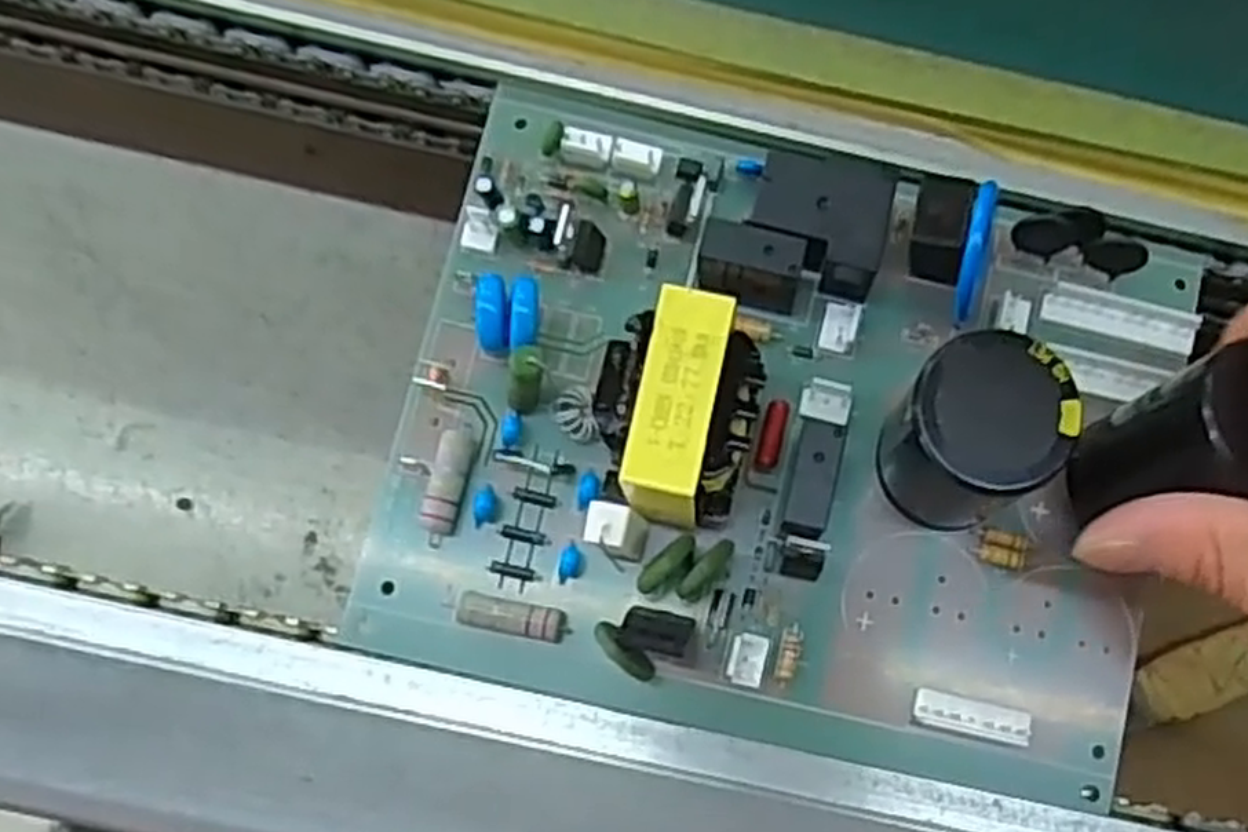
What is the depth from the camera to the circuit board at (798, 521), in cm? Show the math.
Edge pixels: (389, 457), (1138, 624)
True span across the line of sight: about 17.2 cm
Apparent span = sqrt((1138 - 389)^2 + (624 - 457)^2) = 767 px
Focal length: about 1080 px
Depth = focal length * true span / apparent span = 1080 * 17.2 / 767 = 24.2 cm
